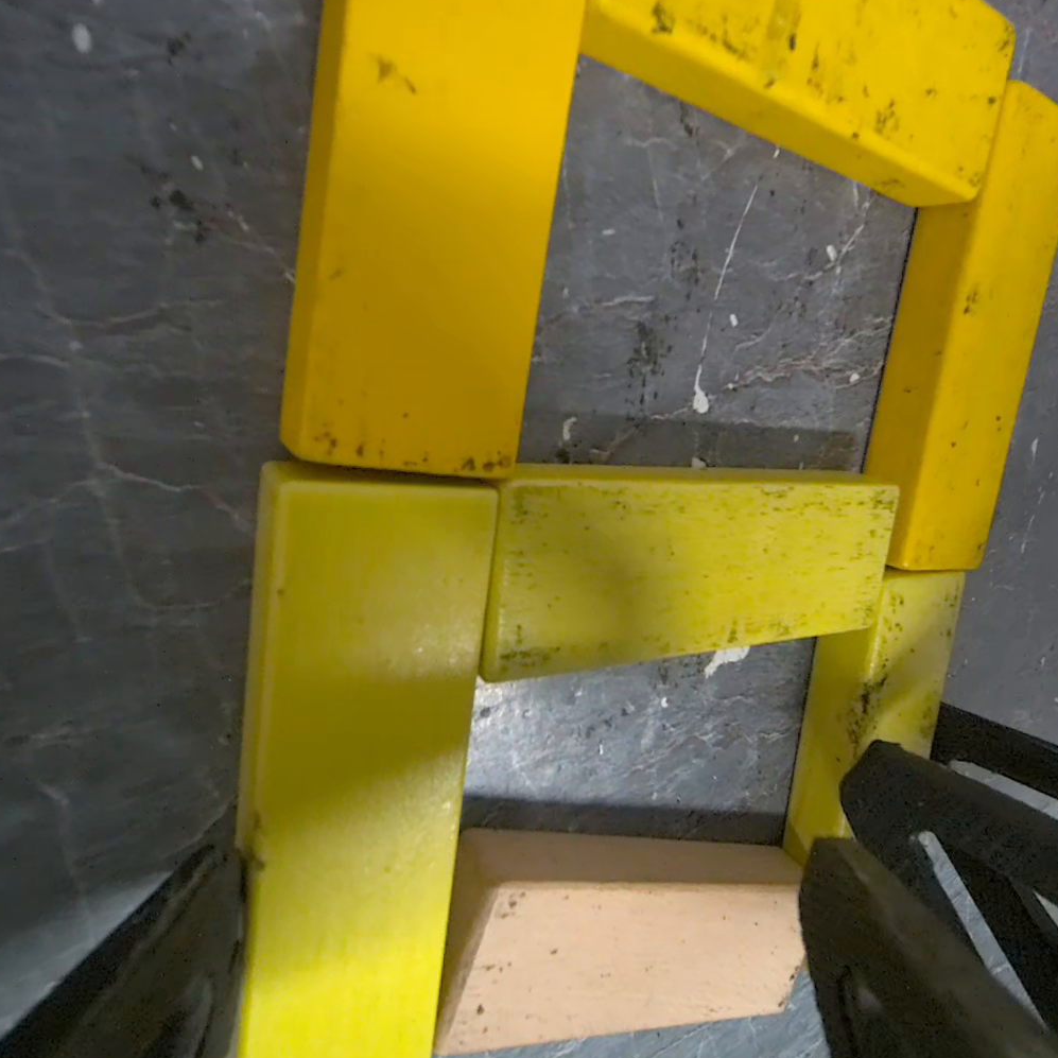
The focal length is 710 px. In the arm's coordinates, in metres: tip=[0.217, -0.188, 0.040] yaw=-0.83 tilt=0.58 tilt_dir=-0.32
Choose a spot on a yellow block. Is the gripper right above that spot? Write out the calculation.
Yellow block: at (371, 550)
Going straight down, the gripper lands at: (481, 834)
Error right in the picture ~ -0.015 m
Error up in the picture ~ 0.044 m
Picture right, in the arm's axes = (cos(yaw), sin(yaw)) = (cos(-0.83), sin(-0.83)) = (0.675, -0.738)
Picture up, in the arm's axes = (-sin(yaw), cos(yaw)) = (0.738, 0.675)
Move = error right * picture right + error up * picture up = -0.015 * (0.675, -0.738) + 0.044 * (0.738, 0.675) = (0.022, 0.041) m
Target = tip + move = (0.217, -0.188) + (0.022, 0.041) = (0.239, -0.147) m
Length of the move = sqrt(0.022**2 + 0.041**2) = 0.047 m
Lined up (within 0.02 m)? 0.047 >= 0.02, so no
